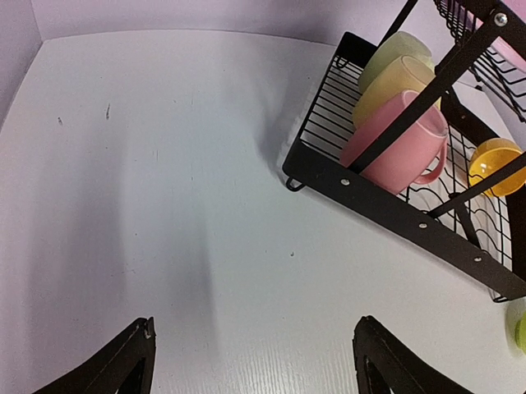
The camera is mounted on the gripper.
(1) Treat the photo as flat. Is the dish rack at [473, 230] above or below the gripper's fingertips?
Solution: above
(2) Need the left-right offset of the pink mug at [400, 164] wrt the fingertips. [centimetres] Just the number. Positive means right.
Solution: 13.1
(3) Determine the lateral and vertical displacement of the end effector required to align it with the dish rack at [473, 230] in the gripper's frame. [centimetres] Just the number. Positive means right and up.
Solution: (22.2, -4.3)
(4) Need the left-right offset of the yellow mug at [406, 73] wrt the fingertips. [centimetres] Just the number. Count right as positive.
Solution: 15.9
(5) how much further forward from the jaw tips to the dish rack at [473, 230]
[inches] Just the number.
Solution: 4.9
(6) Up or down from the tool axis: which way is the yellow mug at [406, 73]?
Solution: up
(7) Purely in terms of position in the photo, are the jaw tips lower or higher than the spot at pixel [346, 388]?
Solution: higher
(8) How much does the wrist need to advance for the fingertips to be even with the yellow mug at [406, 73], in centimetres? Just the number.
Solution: 21.7
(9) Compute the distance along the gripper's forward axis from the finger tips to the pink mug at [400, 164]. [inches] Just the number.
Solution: 6.2
